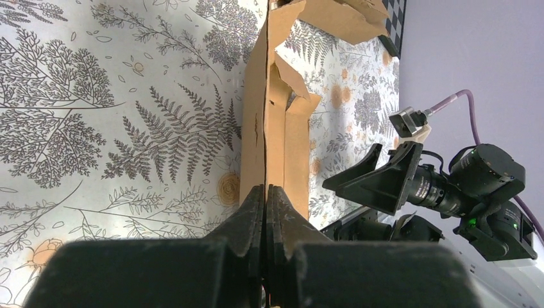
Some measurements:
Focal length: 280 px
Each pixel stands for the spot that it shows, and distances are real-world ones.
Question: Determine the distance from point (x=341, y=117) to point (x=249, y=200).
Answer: 0.451 m.

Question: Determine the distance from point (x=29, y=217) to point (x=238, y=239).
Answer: 0.198 m.

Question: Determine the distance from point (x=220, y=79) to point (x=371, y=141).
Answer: 0.446 m.

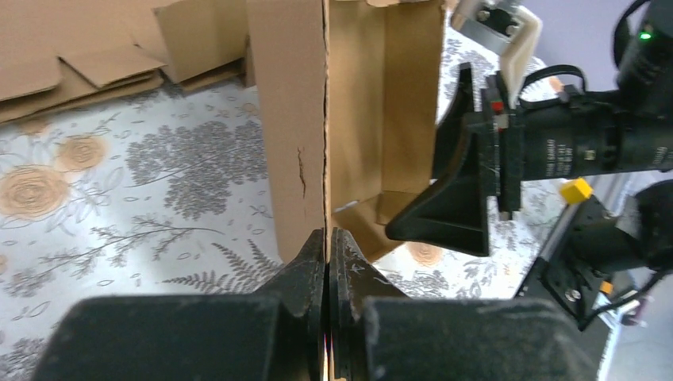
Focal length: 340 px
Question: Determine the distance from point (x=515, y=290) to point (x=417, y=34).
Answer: 0.289 m.

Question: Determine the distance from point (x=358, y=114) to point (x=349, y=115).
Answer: 0.009 m.

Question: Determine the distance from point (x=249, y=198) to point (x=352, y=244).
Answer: 0.194 m.

